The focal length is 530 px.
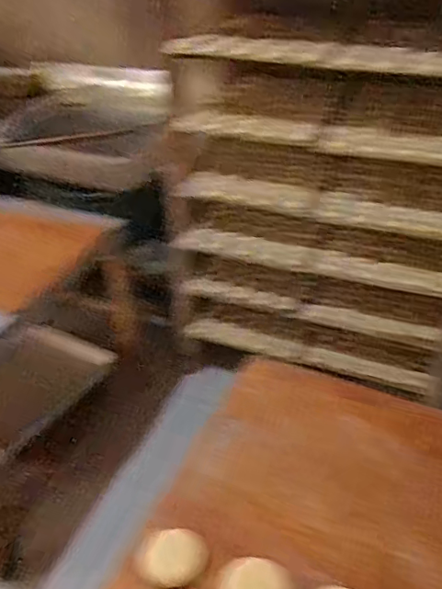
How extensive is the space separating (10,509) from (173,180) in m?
1.169

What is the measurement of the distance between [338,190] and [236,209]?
335 mm

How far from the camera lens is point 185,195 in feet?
5.705

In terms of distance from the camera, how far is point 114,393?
6.206 ft

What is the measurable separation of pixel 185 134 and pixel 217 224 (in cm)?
30.6

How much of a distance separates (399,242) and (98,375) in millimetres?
1094

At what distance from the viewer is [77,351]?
1687 mm

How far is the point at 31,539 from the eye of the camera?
5.453 feet

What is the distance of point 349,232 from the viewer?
164.6 cm

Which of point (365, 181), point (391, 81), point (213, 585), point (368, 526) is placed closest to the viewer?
point (213, 585)

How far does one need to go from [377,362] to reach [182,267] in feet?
2.566

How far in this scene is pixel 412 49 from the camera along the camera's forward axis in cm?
130.2

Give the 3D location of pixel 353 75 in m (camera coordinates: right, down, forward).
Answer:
(0.358, -0.591, 1.444)

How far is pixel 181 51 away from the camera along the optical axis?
1345 mm

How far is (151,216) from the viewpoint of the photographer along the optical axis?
1.924 meters

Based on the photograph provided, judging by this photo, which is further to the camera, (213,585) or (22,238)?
(22,238)

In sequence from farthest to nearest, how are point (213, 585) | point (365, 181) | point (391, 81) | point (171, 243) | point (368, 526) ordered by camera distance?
point (171, 243)
point (365, 181)
point (391, 81)
point (368, 526)
point (213, 585)

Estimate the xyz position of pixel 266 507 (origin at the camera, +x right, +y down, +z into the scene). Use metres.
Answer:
(0.054, 0.252, 0.612)

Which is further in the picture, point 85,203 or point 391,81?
point 85,203

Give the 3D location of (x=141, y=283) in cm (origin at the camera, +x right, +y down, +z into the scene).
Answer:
(-27.7, -3.8, 183.7)

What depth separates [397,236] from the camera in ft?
5.196

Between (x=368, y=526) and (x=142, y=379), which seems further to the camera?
(x=142, y=379)

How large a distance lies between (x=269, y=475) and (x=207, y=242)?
1241 mm
